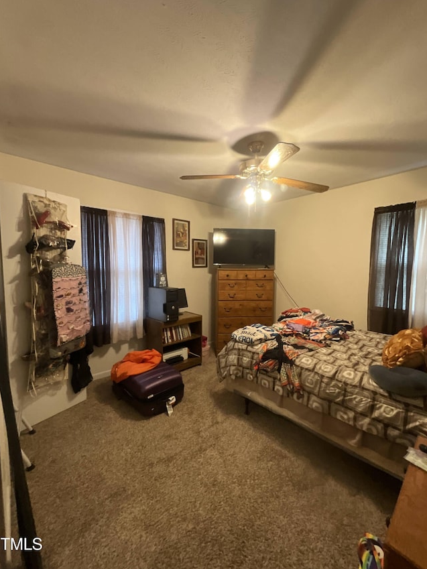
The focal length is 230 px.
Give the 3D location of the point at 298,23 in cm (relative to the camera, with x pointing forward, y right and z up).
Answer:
(104, 38, 116)

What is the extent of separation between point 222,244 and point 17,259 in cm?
264

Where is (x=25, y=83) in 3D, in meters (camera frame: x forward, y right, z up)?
(1.39, -1.12, 1.20)

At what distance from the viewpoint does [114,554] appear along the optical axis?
3.89 ft

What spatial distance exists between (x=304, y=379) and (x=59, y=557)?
1717mm

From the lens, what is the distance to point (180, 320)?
320 cm

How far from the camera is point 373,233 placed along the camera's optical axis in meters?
2.99

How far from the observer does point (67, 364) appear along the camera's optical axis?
2.30 metres

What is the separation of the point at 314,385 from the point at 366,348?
80 cm

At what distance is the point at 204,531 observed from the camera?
1282 mm

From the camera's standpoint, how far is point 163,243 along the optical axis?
345cm

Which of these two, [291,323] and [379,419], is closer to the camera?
[379,419]

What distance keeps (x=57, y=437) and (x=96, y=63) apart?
2670 millimetres

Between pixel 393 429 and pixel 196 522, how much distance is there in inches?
49.7

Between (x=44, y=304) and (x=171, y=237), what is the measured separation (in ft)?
6.42

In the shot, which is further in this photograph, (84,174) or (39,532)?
(84,174)

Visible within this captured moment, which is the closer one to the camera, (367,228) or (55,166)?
(55,166)

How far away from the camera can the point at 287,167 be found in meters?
2.59

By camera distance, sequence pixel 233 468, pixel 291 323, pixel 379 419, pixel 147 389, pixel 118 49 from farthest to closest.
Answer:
pixel 291 323, pixel 147 389, pixel 233 468, pixel 379 419, pixel 118 49

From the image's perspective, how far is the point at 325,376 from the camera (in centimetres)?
169

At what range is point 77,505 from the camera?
1.42m

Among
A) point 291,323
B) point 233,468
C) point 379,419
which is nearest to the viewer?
point 379,419

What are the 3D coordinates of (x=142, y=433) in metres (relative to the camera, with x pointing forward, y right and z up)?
(2.03, -0.62, -1.29)
